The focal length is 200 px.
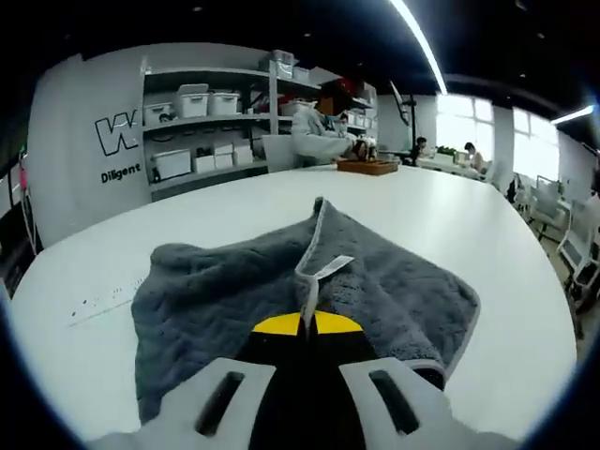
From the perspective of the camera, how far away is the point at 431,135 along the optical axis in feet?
13.849

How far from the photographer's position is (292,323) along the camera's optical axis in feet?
0.310

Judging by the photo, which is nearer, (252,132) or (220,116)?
(220,116)

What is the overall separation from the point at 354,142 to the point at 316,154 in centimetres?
24.7

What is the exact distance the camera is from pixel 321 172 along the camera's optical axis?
1.025 metres

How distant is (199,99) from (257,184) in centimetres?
142.3

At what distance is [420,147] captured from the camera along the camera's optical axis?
3404 mm

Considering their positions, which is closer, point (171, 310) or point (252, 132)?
point (171, 310)

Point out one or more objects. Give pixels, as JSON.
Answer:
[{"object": "towel", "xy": [308, 281]}, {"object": "white worktop", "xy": [487, 216]}]

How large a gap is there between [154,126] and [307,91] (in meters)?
2.286

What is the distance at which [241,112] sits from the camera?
2.375m

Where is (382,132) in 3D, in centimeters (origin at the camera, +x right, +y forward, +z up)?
(227.0, 493.7, 264.8)

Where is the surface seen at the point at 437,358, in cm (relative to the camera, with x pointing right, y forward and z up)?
(10.0, 9.7, -10.0)

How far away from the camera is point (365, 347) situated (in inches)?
2.74

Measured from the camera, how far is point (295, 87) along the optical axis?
7.778ft

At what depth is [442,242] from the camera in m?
0.299

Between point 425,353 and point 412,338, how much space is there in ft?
0.060

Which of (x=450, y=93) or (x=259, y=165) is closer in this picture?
(x=259, y=165)
